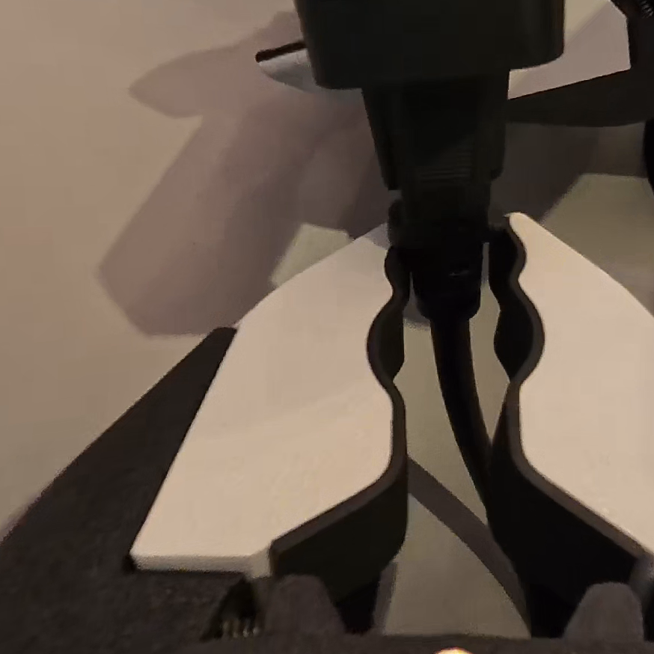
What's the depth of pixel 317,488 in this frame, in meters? Approx. 0.07 meters
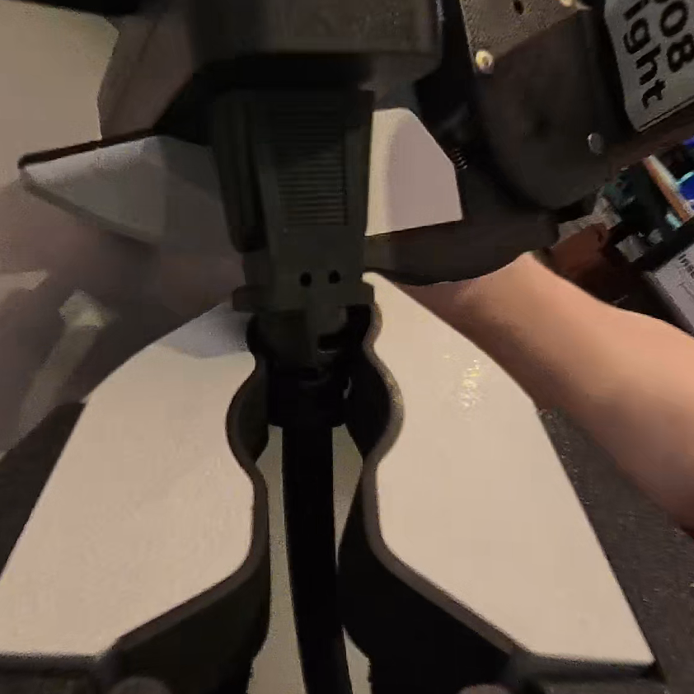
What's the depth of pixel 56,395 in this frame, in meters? Approx. 0.17 meters
